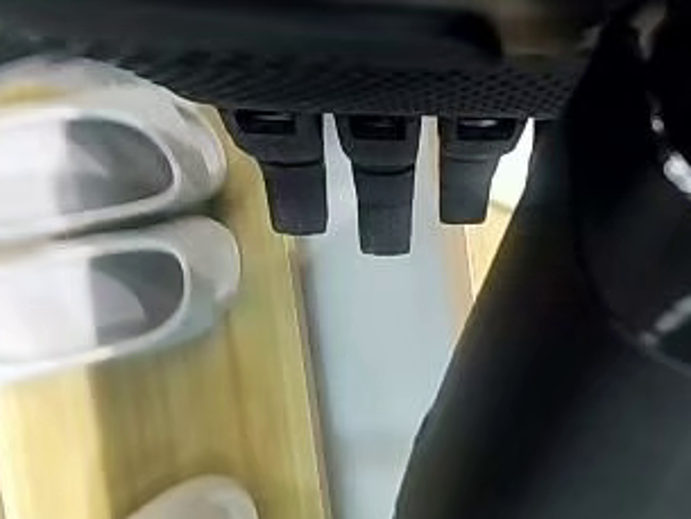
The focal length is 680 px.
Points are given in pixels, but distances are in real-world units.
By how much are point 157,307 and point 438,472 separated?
423 mm

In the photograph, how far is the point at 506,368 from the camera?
6.6cm

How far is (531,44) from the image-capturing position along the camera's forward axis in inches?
2.40

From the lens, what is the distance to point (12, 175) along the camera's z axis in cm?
50.9

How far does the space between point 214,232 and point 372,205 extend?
0.312m

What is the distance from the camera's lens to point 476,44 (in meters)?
0.062

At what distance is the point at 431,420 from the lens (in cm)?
8.2

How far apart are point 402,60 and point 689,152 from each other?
0.095 ft

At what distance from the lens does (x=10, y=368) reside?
43.9 centimetres

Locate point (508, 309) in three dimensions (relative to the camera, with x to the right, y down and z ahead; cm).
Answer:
(1.6, 0.5, 6.6)

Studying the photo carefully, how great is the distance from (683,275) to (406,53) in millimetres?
33

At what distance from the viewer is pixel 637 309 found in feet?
0.180

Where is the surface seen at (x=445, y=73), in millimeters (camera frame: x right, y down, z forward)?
(10, -20, 71)

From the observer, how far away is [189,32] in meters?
0.064

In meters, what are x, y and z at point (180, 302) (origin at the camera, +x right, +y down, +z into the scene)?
(-0.106, 0.028, 0.481)

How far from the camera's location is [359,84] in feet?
0.255
